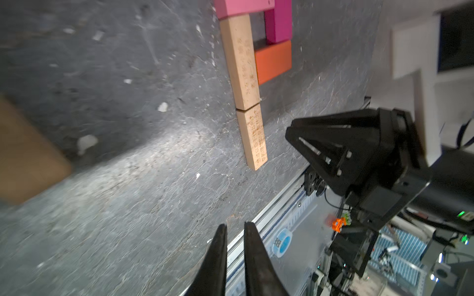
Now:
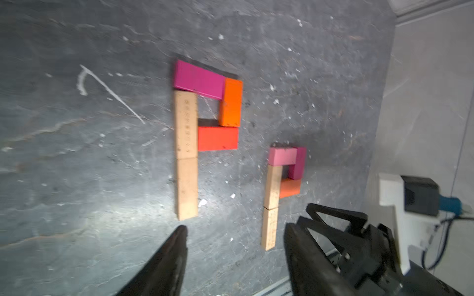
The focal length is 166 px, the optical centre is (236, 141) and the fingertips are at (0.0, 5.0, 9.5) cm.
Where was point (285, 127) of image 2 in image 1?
out of view
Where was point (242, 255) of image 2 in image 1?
[226, 185]
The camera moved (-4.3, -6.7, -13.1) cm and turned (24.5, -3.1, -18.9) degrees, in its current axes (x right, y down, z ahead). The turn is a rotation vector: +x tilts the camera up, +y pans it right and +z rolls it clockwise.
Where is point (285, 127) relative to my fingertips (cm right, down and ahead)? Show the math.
Match in image 1: out of view, so can't triangulate
Estimated depth ≈ 31.3 cm
Right of the camera = (x − centre x) × depth ÷ focal length = (285 − 236) × 31.3 ÷ 166 = 9.2 cm
Down from the camera = (y − centre y) × depth ÷ focal length = (127 − 141) × 31.3 ÷ 166 = -2.6 cm
From the fingertips = (right, down, depth) − fingertips = (9.2, -2.6, 31.3) − (0.0, 5.0, 9.5) = (9.2, -7.6, 21.8) cm
Between the fingers? no
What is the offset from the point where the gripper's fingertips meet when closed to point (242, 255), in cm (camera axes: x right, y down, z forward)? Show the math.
Match in image 1: (226, 185)
Lens distortion: small
With the camera's turn undone = (226, 185) rotated by (-24.5, 3.1, 18.9) degrees = (203, 269)
Parallax in x = 203 − 242 = -39 px
Pixels from centre = 203 − 236 = -33 px
Depth = (focal length × move right − pixels from centre × move ahead) ÷ parallax = (166 × (-4.3) − (-33) × (-13.1)) ÷ (-39) = (-713.8 − 432.3) ÷ (-39) = -1146.1 ÷ (-39) = 29.4 cm
Right of the camera ≈ 1.0 cm
Down from the camera ≈ 18.9 cm
From the fingertips = (right, down, depth) − fingertips = (1.0, 18.9, 29.4) − (0.0, 5.0, 9.5) = (1.0, 13.9, 19.9) cm
Between the fingers? no
